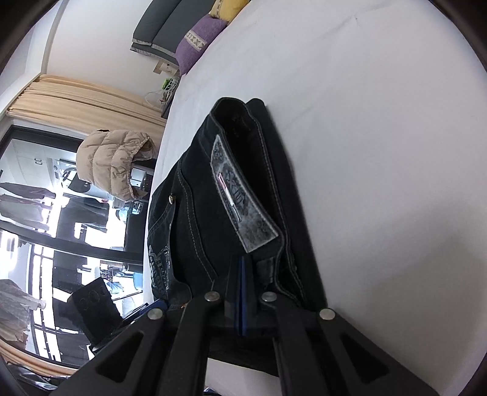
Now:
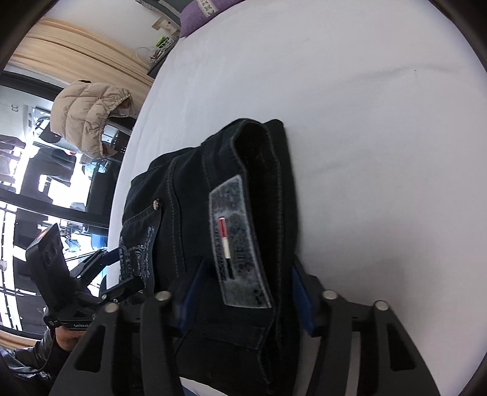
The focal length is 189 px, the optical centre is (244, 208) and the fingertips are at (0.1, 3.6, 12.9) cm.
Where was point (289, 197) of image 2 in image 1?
[273, 143]
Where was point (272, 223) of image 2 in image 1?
[261, 165]
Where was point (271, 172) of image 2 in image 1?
[254, 130]
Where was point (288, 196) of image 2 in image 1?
[271, 142]
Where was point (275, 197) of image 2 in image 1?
[260, 145]
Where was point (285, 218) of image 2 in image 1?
[272, 158]
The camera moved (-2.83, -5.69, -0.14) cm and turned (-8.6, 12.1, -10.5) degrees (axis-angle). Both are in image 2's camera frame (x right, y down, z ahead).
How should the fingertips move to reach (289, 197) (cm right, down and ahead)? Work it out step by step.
Same point in image 1: (273, 143)
Lens distortion: small
With the camera's turn undone = (273, 143) rotated by (8.6, -12.1, 10.5) degrees = (248, 114)
Shift in y = 114 - 197 = -83 px
Pixels from centre = 114 - 208 = -94 px
Depth = (focal length * move down - pixels from centre * move ahead) / shift = (189 * (-5.69) - (-94) * (-0.14)) / (-83) = (-1075.41 - 13.16) / (-83) = -1088.57 / (-83) = 13.1 cm
Right of the camera: about 3.3 cm
Down from the camera: about -0.8 cm
Offset = (right, down, depth) - fingertips = (3.3, -0.8, 13.1) - (0.1, 3.6, 12.9) = (3.2, -4.4, 0.2) cm
Is that point where the fingertips would close? no
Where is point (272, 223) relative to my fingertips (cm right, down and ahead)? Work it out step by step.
Same point in image 1: (261, 165)
Lens distortion: small
With the camera's turn undone = (261, 165) rotated by (8.6, -12.1, 10.5) degrees = (232, 134)
Shift in y = 134 - 223 = -89 px
Pixels from centre = 134 - 208 = -74 px
Depth = (focal length * move down - pixels from centre * move ahead) / shift = (189 * (-5.69) - (-74) * (-0.14)) / (-89) = (-1075.41 - 10.36) / (-89) = -1085.77 / (-89) = 12.2 cm
Right of the camera = (x - centre x) * depth / focal length = (272 - 244) * 12.2 / 189 = 1.8 cm
Down from the camera = (y - centre y) * depth / focal length = (223 - 208) * 12.2 / 189 = 1.0 cm
Offset = (right, down, depth) - fingertips = (1.8, 1.0, 12.2) - (0.1, 3.6, 12.9) = (1.7, -2.6, -0.7) cm
Is that point where the fingertips would close? no
